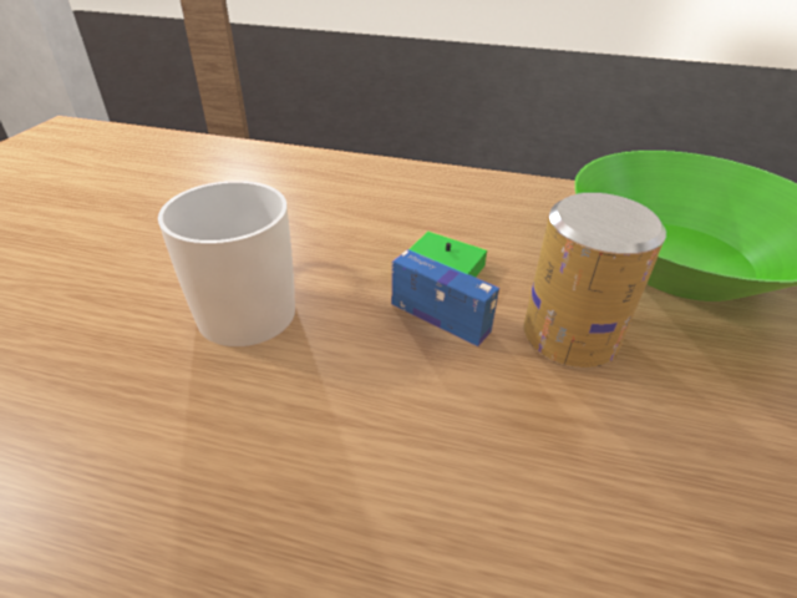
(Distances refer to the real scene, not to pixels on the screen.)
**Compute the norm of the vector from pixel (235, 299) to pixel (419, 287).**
13.7 centimetres

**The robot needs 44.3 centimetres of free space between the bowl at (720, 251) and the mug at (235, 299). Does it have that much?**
no

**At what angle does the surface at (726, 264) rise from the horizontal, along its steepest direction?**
0 degrees

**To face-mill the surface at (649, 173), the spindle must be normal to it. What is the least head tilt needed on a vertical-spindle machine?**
50 degrees

